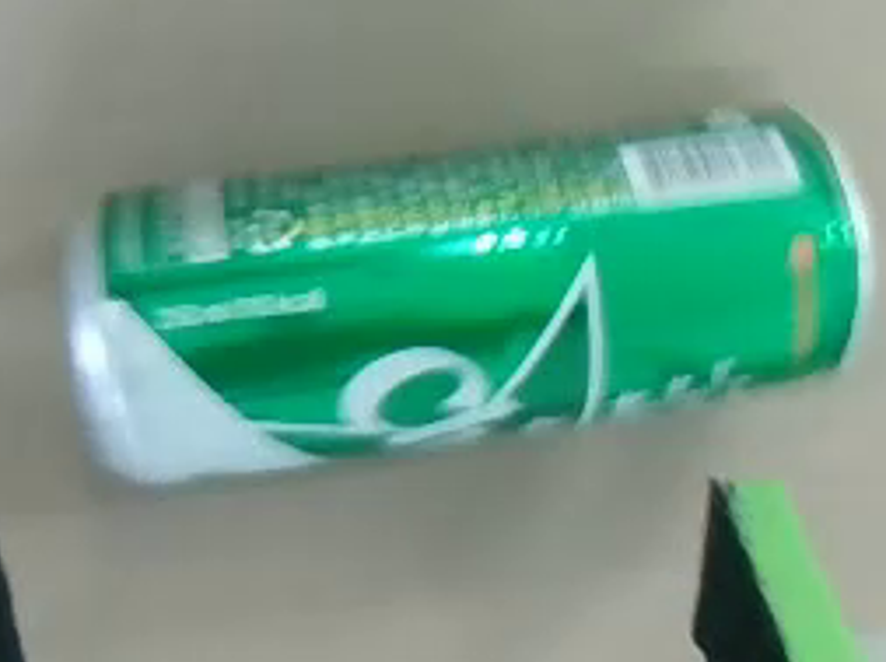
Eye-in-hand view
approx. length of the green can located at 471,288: 13 cm
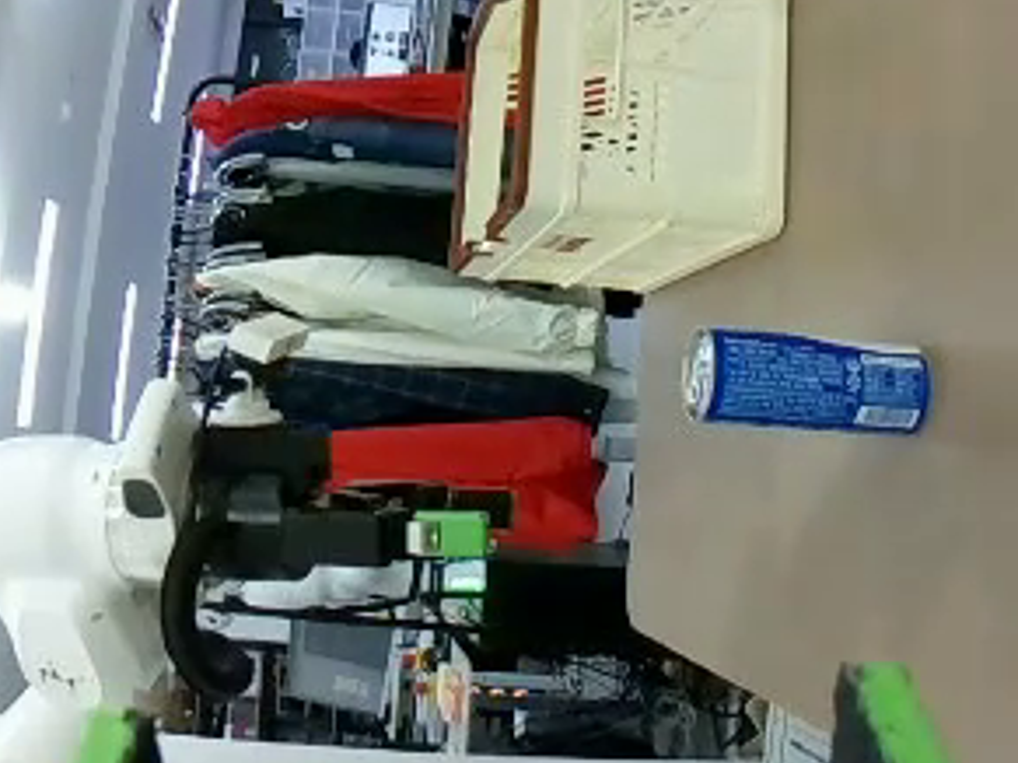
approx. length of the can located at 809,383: 14 cm
